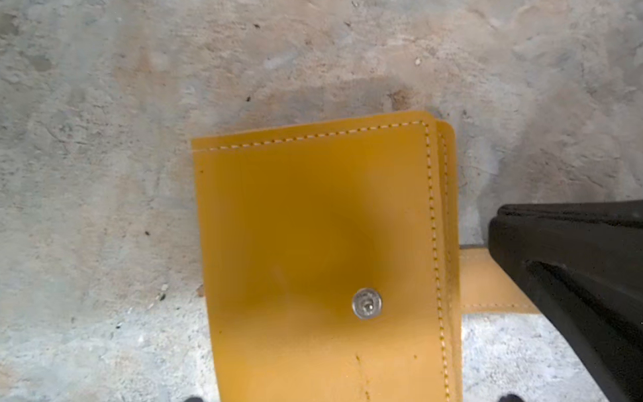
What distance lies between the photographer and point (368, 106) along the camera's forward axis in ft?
0.45

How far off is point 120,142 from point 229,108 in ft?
0.11

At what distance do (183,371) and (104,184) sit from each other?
60 millimetres

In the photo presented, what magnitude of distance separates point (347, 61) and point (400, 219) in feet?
0.16

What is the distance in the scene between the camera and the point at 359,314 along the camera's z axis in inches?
5.12

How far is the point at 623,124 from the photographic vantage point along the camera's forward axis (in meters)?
0.14

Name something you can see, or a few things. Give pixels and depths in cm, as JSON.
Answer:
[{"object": "card holder", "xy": [328, 292], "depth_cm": 12.9}]

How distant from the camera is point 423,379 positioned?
5.34 inches

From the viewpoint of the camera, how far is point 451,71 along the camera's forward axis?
13.6 cm

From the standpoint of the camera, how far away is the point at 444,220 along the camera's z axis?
12.7 cm

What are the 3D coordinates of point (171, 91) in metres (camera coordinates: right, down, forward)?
(-0.044, -0.031, 0.135)

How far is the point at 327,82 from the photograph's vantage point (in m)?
0.14

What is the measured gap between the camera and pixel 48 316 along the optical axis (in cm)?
14.6

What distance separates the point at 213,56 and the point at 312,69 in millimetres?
30

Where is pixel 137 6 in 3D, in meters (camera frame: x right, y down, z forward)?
(-0.053, -0.054, 0.130)

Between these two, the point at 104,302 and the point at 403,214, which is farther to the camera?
the point at 104,302
